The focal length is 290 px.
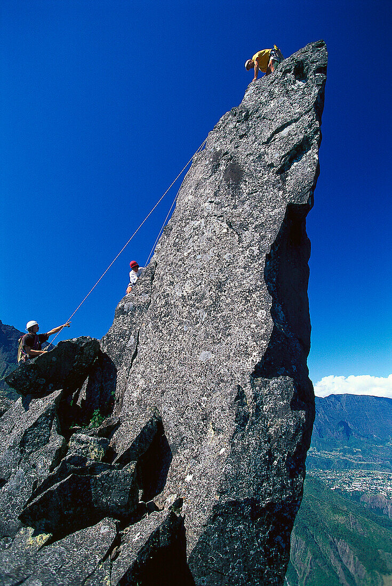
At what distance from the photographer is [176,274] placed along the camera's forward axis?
8.61 meters

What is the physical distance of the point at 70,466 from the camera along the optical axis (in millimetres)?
5934

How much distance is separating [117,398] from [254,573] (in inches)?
187

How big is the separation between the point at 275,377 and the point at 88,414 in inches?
204

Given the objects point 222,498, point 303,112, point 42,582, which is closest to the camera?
point 42,582

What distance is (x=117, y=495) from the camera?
5598 millimetres

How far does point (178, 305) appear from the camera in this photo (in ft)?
26.6

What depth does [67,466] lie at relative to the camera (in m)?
5.95

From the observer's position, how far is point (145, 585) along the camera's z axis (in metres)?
4.61

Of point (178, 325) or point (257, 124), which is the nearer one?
point (178, 325)

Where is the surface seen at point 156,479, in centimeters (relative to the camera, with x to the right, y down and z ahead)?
(-86, 405, 640)

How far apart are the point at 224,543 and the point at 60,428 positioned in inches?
174

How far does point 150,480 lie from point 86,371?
358 centimetres

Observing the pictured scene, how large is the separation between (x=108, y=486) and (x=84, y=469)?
598 mm

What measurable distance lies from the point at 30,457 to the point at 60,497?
154cm

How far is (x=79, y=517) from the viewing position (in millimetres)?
5457

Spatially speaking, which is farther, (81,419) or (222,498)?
(81,419)

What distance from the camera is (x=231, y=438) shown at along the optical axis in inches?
233

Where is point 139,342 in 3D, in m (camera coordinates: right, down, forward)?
(-1.61, 1.40, 8.38)

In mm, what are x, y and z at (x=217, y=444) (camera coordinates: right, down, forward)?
(436, 3092, 6031)

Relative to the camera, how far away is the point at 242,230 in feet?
26.8

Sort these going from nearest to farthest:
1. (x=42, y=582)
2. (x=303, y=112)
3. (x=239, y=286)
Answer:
(x=42, y=582) < (x=239, y=286) < (x=303, y=112)

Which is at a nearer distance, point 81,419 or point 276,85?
point 81,419
